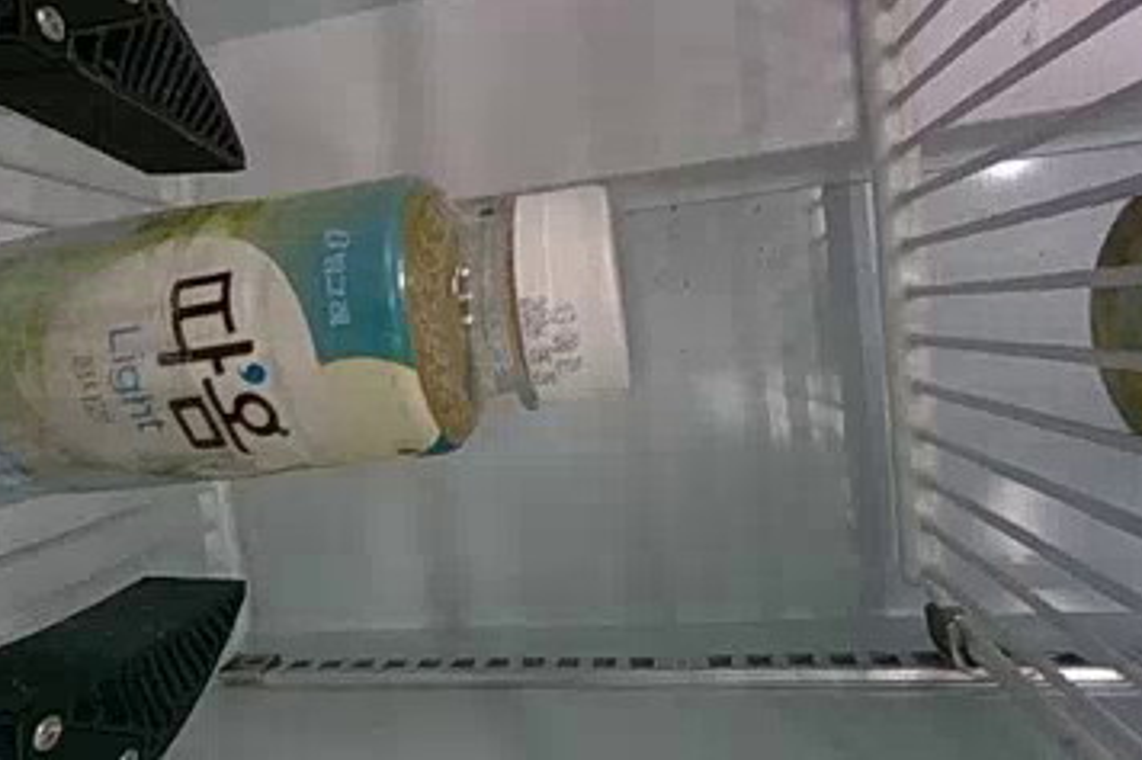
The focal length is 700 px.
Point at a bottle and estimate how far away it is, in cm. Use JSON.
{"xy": [245, 338], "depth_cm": 11.9}
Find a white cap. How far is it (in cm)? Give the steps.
Position in the image: (569, 299)
Endpoints: (556, 193), (582, 397)
Size in the image = sqrt((582 - 556)^2 + (397 - 193)^2) = 206 px
Physical size ≈ 3.6 cm
Distance from the camera = focal length * physical size / size in the image = 700 * 3.6 / 206 = 12.2 cm
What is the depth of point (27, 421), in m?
0.132
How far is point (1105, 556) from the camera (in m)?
0.255
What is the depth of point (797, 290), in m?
0.274
